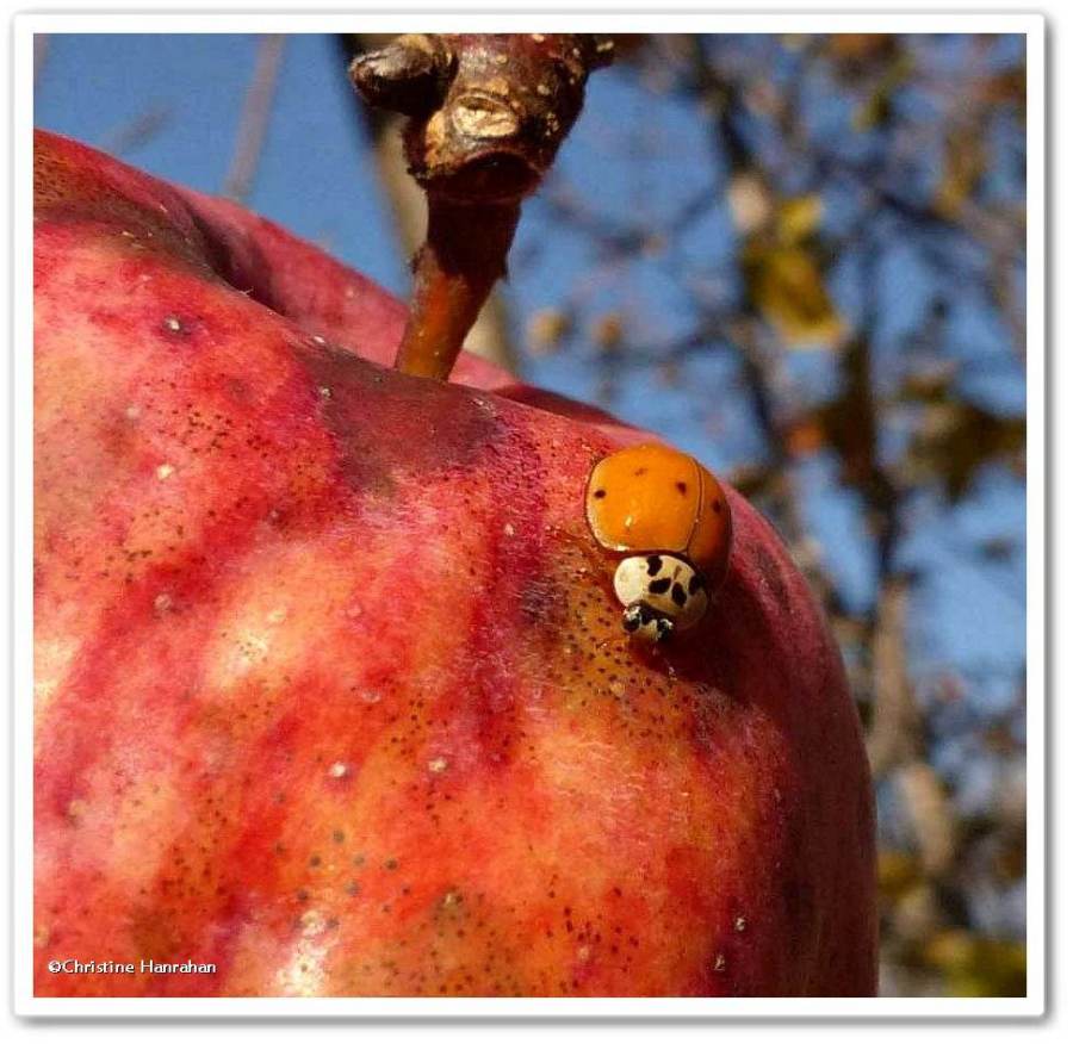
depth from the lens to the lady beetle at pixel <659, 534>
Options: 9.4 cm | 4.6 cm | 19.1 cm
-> 9.4 cm
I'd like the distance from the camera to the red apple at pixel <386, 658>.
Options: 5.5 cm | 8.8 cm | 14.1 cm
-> 8.8 cm
